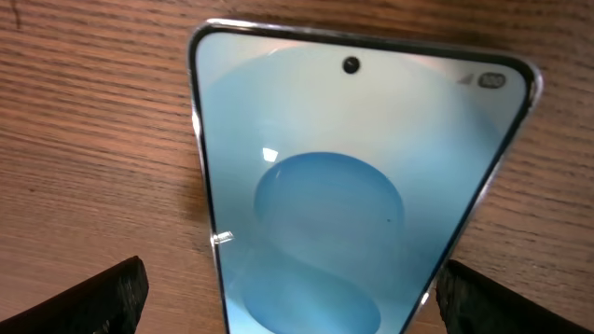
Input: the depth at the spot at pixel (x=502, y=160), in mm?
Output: About 74 mm
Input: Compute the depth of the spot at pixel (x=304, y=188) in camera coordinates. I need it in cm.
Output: About 8.5 cm
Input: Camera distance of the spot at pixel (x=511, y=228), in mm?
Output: About 85 mm
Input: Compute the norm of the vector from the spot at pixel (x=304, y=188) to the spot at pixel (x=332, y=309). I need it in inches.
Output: About 2.2 in
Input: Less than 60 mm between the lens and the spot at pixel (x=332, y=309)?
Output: No
